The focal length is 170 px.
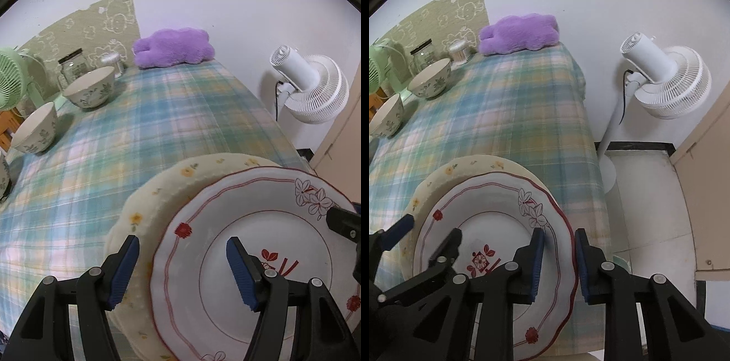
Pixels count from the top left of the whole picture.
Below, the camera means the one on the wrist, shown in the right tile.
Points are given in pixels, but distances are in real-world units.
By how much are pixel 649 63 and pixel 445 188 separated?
0.520 m

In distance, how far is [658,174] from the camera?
989 millimetres

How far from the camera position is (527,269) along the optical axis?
7.7 centimetres

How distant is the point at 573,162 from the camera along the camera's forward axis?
0.218 metres

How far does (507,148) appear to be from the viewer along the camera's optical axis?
0.233 meters

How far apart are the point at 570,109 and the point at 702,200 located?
3.369 feet

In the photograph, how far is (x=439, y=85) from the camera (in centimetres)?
28.7

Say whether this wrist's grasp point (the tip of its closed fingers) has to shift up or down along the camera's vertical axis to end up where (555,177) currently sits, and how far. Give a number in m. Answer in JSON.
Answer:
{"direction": "up", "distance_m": 0.047}

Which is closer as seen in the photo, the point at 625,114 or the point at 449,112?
the point at 449,112

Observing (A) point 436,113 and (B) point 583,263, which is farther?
(A) point 436,113

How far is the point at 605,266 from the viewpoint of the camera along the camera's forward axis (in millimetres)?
73

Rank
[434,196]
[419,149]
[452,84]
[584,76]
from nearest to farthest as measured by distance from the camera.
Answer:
[434,196]
[419,149]
[452,84]
[584,76]

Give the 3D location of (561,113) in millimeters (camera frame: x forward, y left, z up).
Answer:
(257, -19, 107)

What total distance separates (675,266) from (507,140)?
3.687ft

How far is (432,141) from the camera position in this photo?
0.256 m

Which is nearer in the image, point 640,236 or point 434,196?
point 434,196

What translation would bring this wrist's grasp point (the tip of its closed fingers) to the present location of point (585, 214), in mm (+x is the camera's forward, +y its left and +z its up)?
(62, -33, 5)

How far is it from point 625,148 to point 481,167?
1.081m

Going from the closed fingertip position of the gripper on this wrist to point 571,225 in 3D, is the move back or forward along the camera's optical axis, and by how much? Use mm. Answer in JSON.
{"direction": "forward", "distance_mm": 58}

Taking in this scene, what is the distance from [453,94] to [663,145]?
1.241 m

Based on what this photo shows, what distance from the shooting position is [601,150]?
31.29 inches

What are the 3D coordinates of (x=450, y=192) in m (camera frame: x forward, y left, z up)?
(0.155, 0.102, -0.011)

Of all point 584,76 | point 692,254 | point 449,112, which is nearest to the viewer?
point 449,112

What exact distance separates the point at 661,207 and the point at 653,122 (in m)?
0.525

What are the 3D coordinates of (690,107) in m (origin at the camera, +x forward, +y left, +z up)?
(0.303, -0.362, 0.200)

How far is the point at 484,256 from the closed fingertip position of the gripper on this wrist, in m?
0.077

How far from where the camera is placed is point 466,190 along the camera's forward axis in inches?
6.04
